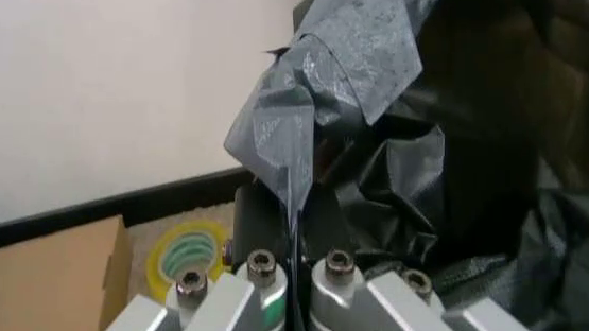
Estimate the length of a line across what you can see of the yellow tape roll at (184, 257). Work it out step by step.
Actual size ~ 11.7 cm
Edges: (147, 274), (225, 239)
Apparent size = sqrt((225 - 147)**2 + (274 - 239)**2) = 85 px
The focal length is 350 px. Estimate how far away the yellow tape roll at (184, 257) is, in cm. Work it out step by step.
Distance from the camera = focal length * actual size / apparent size = 350 * 11.7 / 85 = 48.2 cm
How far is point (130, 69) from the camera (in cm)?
51.8
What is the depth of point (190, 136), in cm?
57.2
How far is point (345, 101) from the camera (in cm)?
11.2
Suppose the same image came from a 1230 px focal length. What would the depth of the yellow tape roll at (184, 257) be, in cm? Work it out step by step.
Distance from the camera = focal length * actual size / apparent size = 1230 * 11.7 / 85 = 169.3 cm
